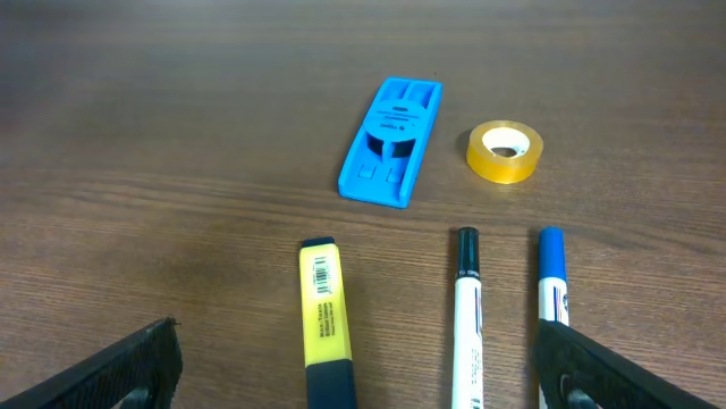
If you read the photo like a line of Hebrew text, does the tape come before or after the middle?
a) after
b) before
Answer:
b
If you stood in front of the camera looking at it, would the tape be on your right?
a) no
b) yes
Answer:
a
